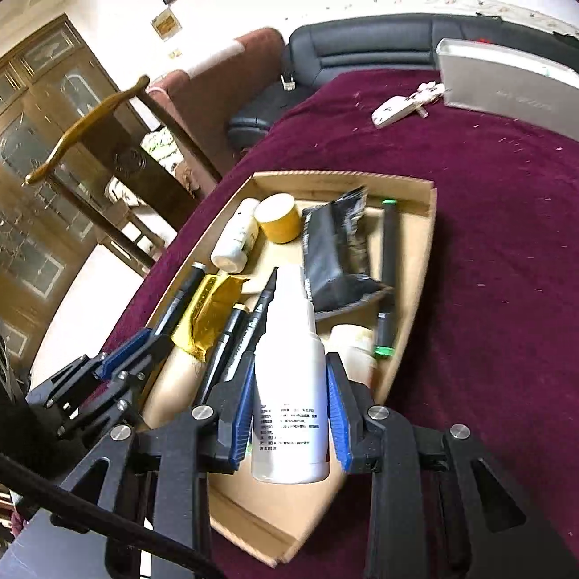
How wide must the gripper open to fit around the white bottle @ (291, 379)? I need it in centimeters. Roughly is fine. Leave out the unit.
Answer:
3
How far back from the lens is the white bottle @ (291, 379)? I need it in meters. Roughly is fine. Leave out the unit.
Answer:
0.10
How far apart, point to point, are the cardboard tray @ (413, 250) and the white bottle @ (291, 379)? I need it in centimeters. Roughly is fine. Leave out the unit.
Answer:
16
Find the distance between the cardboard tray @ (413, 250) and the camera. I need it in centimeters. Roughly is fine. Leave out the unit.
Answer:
21
